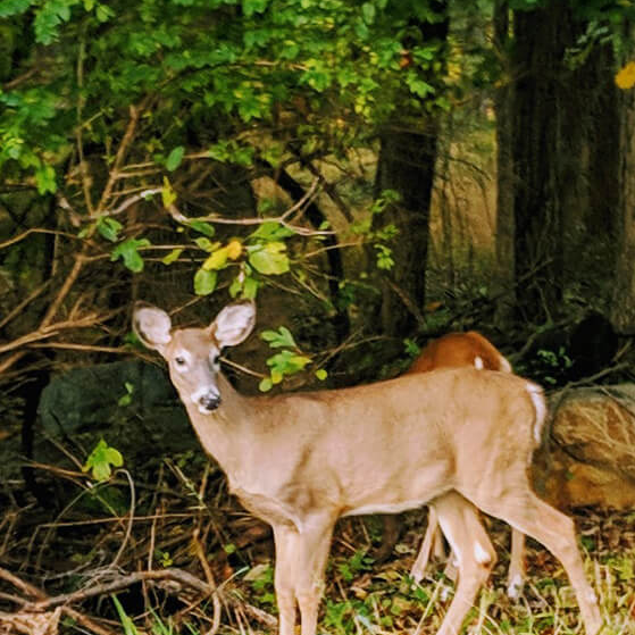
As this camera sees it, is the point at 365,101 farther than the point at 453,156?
No

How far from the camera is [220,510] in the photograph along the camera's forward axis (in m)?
18.2

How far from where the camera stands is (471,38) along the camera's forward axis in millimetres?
24859

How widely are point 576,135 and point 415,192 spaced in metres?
6.23

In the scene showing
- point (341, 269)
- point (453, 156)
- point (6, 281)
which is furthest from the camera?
point (453, 156)

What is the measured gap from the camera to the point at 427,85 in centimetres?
1682

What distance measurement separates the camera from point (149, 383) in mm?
20883

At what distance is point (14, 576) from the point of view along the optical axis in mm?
15708

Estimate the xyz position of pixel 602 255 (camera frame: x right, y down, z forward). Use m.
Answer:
(2.25, -0.49, 30.18)

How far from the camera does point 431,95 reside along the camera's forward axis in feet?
60.2

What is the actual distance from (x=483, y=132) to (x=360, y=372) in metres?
12.8

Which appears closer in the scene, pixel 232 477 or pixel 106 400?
pixel 232 477

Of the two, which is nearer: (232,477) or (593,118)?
(232,477)

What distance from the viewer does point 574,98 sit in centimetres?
3164

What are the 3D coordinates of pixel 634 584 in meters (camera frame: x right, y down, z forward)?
(1.40, 1.18, 16.98)

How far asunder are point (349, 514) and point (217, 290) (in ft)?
13.4

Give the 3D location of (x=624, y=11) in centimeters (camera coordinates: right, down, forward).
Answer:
(136, -135, 1687)

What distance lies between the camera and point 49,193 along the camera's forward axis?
16.2 m

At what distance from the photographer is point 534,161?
1218 inches

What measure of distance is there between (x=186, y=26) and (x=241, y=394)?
1.56 m

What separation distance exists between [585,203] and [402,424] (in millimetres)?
16066

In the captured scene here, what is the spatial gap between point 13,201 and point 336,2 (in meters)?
3.14

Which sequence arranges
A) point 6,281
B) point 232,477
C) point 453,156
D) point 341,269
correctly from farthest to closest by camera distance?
point 453,156 → point 341,269 → point 6,281 → point 232,477
